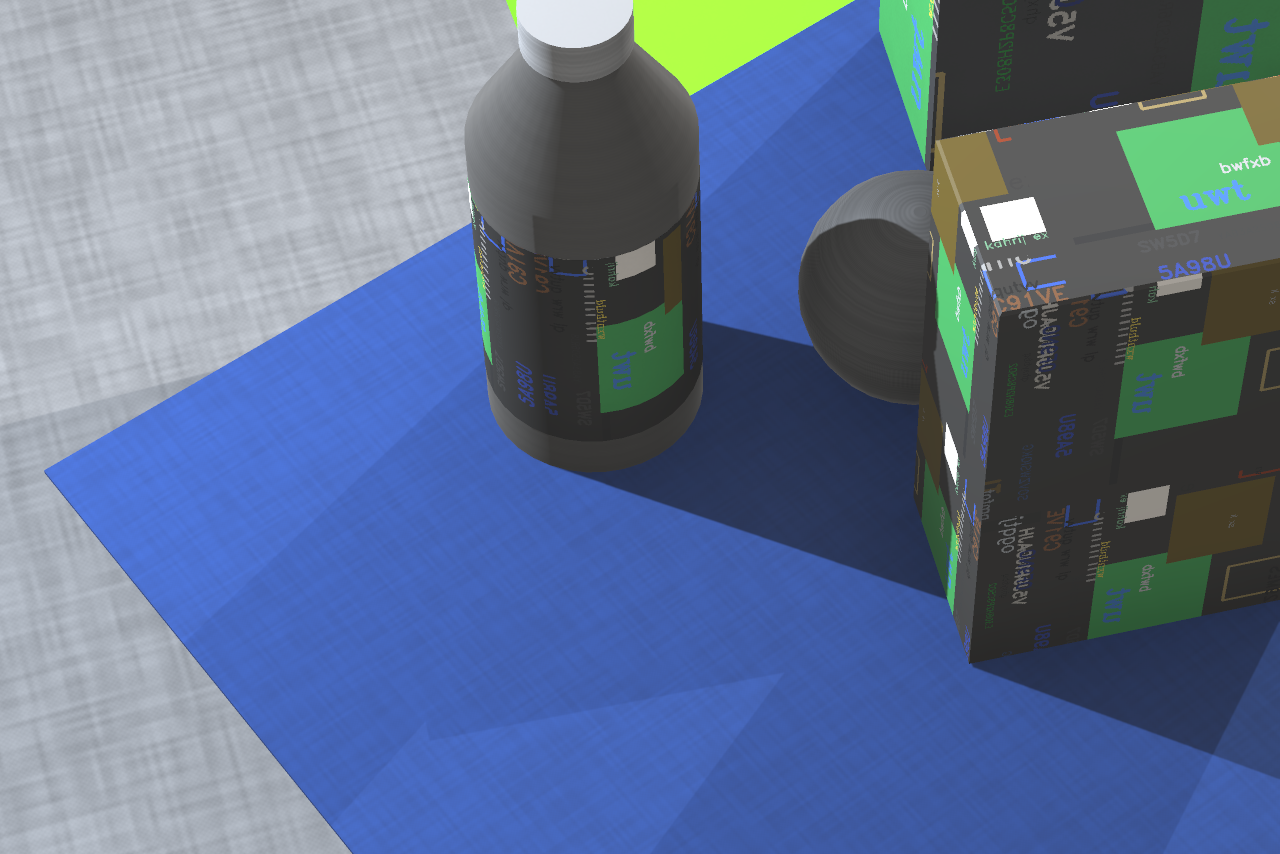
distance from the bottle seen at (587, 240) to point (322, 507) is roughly 13.1cm
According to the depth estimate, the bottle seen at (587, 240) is 97.9cm from the camera.
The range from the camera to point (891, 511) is 105.2cm.
